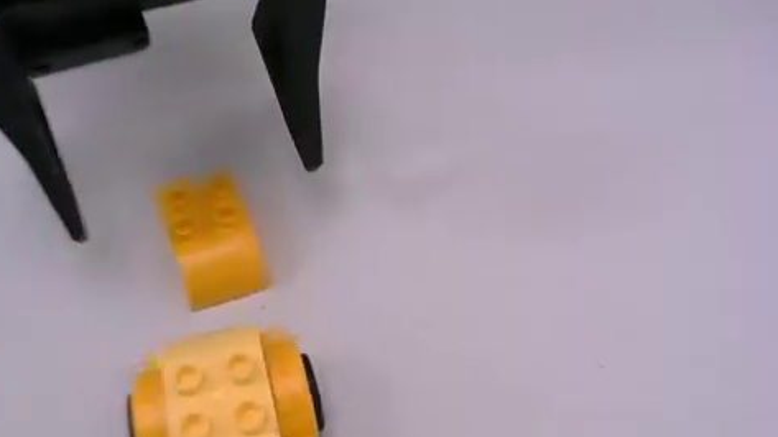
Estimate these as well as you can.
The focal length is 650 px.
Would the yellow studded plastic block at pixel [204, 214] go between two walls 0.06 m apart?

yes

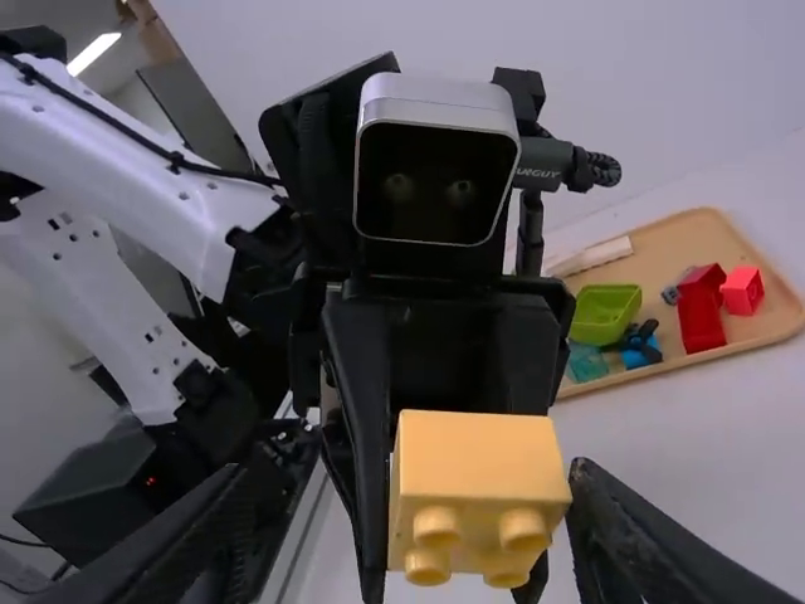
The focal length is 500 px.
Would the pink-red block at pixel [742, 290] go between two walls 0.1 m apart?

yes

